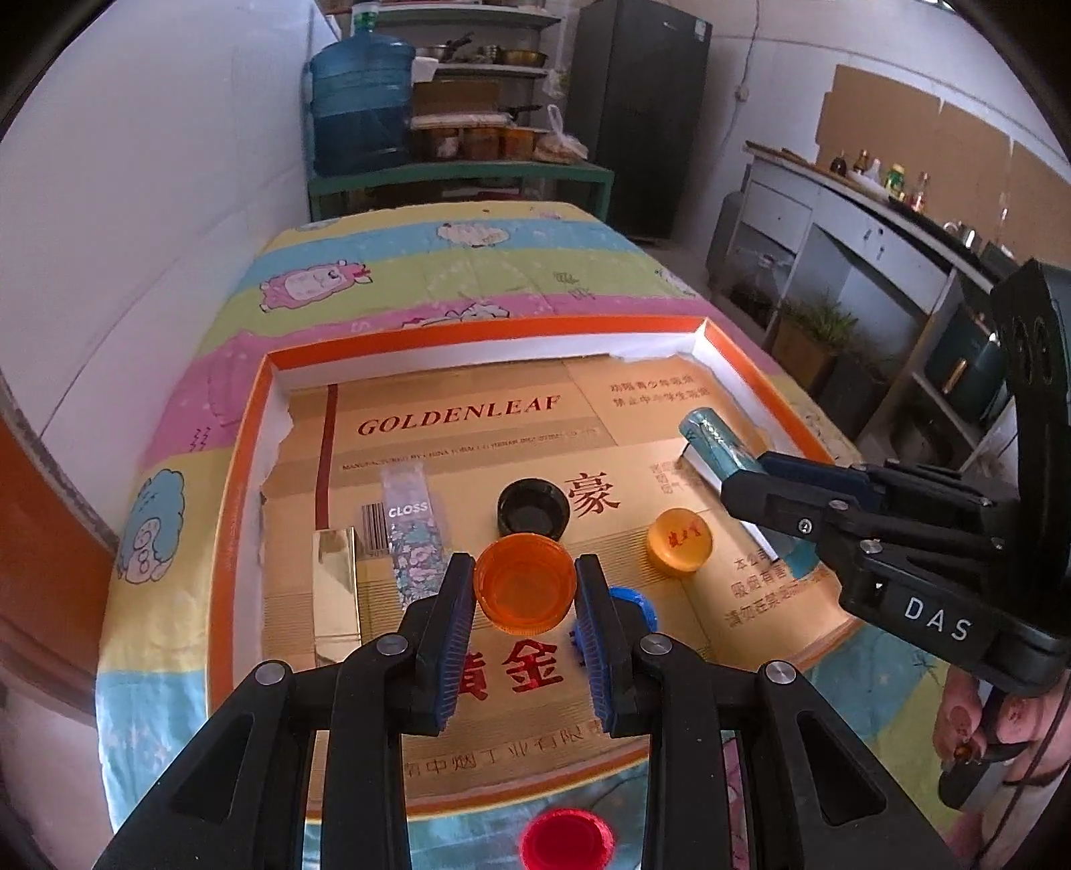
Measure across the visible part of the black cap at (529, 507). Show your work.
Actual size ≈ 3.0 cm
Endpoints: (497, 504), (569, 512)
Size in the image = sqrt((569 - 497)^2 + (512 - 504)^2) = 72 px
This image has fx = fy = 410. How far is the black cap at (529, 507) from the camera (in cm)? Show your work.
Depth = focal length * actual size / size in the image = 410 * 3.0 / 72 = 17.1 cm
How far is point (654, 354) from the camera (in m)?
0.283
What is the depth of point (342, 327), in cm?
28.5
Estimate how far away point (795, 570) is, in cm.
13.0
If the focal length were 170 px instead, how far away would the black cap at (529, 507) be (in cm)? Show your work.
Depth = focal length * actual size / size in the image = 170 * 3.0 / 72 = 7.1 cm
